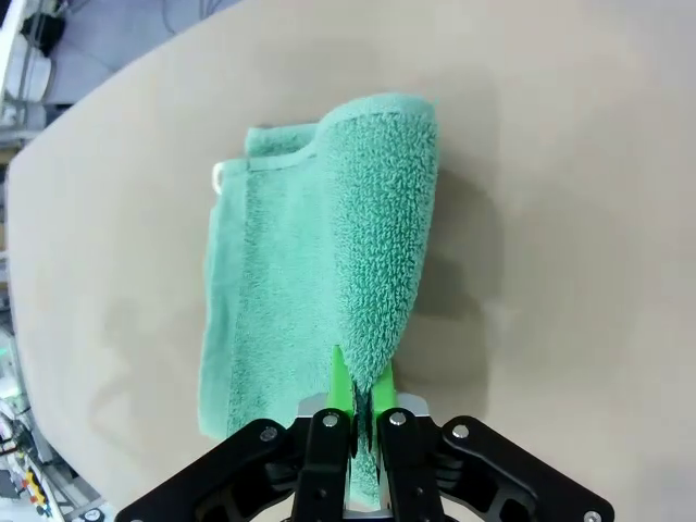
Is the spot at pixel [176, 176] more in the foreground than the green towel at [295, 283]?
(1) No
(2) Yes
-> (1)
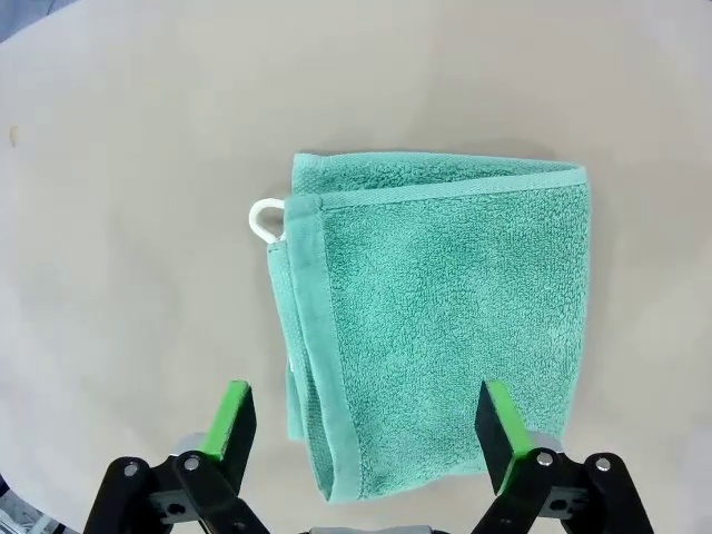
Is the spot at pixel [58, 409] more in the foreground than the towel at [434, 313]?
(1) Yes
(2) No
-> (2)
